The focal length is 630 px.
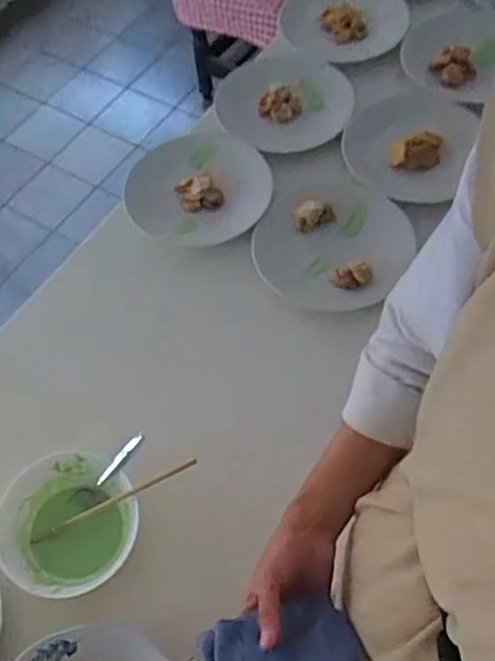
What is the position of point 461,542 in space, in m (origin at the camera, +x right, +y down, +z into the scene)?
(0.107, 0.106, 0.314)

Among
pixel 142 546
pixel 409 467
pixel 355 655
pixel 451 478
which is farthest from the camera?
pixel 142 546

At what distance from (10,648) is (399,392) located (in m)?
0.457

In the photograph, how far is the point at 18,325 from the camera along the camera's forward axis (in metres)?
0.787

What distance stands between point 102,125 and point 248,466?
167.4cm

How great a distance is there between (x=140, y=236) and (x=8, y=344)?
0.221m

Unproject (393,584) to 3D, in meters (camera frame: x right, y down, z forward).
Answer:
(0.100, 0.174, 0.428)

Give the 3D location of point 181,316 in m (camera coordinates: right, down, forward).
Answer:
(-0.088, -0.018, 0.846)

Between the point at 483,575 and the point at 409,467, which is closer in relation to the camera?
the point at 483,575

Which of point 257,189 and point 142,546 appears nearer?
point 142,546

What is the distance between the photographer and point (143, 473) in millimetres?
648

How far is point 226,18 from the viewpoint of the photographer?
1672 mm

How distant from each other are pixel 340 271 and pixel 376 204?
0.125 metres

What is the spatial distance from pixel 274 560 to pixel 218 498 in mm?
188

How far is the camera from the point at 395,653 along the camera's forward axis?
16.33 inches

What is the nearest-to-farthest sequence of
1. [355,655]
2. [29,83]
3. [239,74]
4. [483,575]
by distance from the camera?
1. [483,575]
2. [355,655]
3. [239,74]
4. [29,83]

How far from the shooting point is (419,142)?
91.9 centimetres

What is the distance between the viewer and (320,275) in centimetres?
82.3

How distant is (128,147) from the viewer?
6.654ft

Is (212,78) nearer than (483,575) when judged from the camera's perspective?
No

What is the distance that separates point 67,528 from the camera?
0.629m

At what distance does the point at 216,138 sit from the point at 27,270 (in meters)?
1.080

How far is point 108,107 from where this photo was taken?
2.103 m
